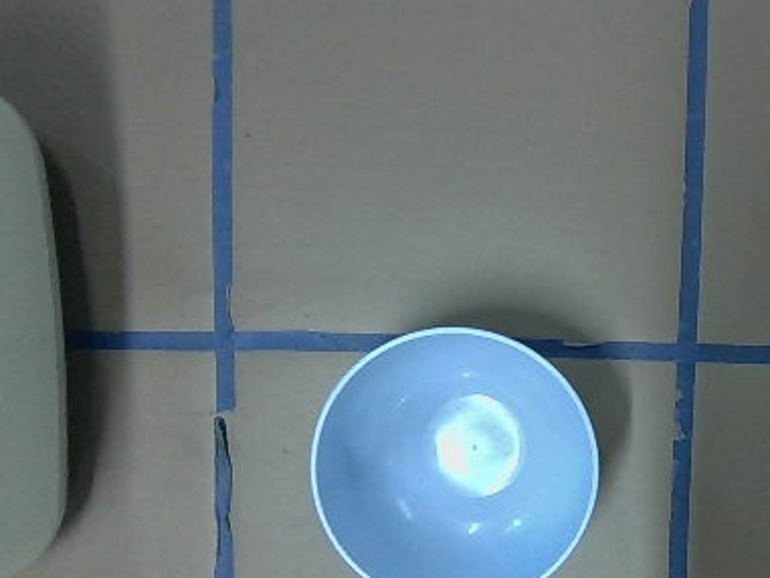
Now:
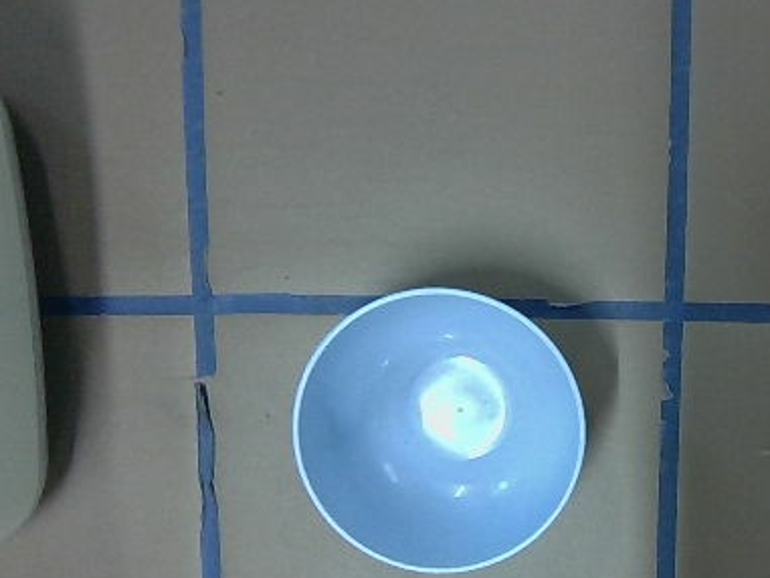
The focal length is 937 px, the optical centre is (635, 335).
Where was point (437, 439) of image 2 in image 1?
[452, 476]
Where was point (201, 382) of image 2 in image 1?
[220, 417]
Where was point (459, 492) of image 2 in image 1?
[473, 529]
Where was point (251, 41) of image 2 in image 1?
[279, 85]
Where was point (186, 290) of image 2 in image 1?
[209, 326]
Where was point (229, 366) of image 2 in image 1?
[248, 402]
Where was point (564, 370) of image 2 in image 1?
[579, 409]
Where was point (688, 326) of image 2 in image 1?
[700, 367]
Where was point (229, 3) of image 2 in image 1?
[259, 48]
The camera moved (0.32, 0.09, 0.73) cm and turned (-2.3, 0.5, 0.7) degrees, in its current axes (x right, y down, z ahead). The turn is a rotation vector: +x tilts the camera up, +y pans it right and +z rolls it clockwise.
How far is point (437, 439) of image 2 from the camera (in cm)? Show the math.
Same point in image 1: (452, 476)
Lens distortion: small
Corrected for the turn = (452, 476) rotated by (2.3, -0.5, -0.7) degrees = (446, 440)
Shift in x = 446 - 437 = 9 px, too small to triangulate
Estimated depth ~ 49.0 cm
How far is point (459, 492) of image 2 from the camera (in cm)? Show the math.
Same point in image 1: (473, 529)
Lens distortion: small
Corrected for the turn = (473, 529) rotated by (2.3, -0.5, -0.7) degrees = (468, 492)
Shift in x = 468 - 459 = 9 px, too small to triangulate
Estimated depth ~ 48.6 cm
